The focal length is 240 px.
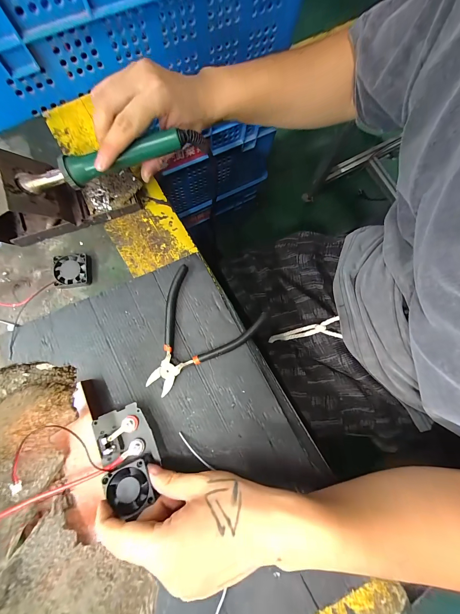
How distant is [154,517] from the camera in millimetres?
216

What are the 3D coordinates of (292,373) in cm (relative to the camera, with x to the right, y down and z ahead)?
(9.8, 10.4, 38.3)

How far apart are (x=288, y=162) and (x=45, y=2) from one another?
27.64 inches

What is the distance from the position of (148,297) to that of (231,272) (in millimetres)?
195

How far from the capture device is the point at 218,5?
35.2 centimetres

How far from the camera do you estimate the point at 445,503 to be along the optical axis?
0.221 m

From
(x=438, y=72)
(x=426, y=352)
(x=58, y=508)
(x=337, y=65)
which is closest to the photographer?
(x=438, y=72)

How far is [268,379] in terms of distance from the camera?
29.5 cm

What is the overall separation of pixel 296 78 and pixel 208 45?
0.696 feet

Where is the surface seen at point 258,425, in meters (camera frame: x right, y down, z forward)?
(0.033, 0.138, 0.284)

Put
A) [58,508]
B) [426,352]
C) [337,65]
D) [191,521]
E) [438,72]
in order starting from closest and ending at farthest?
[191,521], [438,72], [58,508], [426,352], [337,65]

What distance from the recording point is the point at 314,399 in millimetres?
366

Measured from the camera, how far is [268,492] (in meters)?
0.208

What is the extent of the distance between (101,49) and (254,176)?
536 millimetres

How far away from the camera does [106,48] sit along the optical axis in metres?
0.338

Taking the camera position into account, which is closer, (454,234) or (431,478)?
(454,234)

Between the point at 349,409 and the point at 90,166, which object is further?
the point at 349,409

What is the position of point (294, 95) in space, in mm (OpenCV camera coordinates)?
(83, -273, 315)

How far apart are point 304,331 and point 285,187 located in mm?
784

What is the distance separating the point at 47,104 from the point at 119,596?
59.1cm

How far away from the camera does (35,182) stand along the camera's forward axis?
258mm

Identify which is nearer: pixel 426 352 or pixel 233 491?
pixel 233 491

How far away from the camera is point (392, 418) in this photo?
0.357 meters
